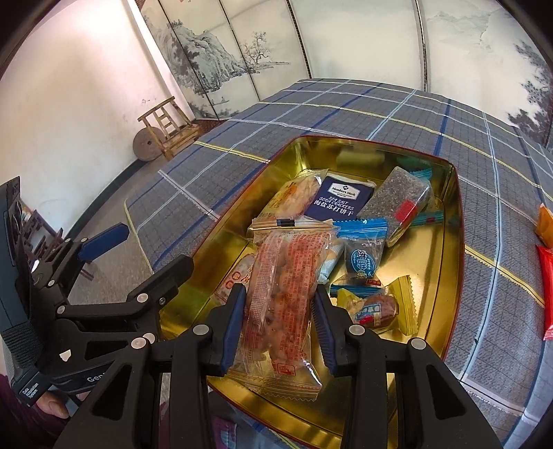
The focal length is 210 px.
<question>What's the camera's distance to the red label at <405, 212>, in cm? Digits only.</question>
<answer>14.0</answer>
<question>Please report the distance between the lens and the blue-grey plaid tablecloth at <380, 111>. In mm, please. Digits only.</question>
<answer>325</answer>
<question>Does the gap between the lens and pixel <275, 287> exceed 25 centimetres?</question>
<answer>no</answer>
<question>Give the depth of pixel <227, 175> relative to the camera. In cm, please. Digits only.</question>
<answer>29.9</answer>
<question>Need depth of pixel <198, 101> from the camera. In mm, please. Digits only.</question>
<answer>1475</answer>
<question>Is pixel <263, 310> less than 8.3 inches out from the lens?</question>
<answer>yes</answer>
